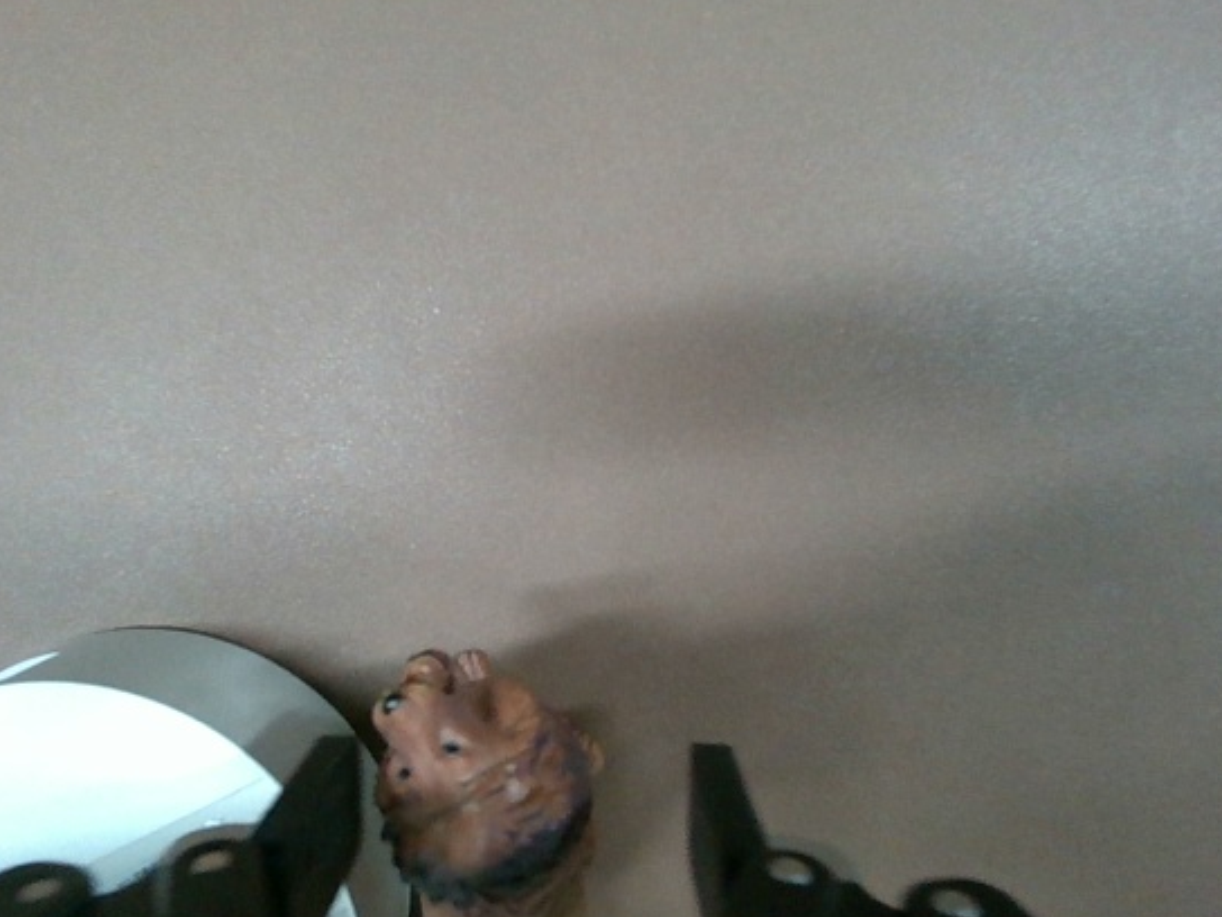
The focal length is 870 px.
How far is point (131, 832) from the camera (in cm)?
17.0
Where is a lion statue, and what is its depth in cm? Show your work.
Location: (484, 781)
Endpoints: (385, 833), (591, 833)
Apparent size = 591 - 385 = 206 px
True size ≈ 3.3 cm
Depth = focal length * true size / apparent size = 870 * 3.3 / 206 = 13.9 cm
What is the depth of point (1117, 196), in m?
0.18
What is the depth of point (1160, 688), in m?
0.19
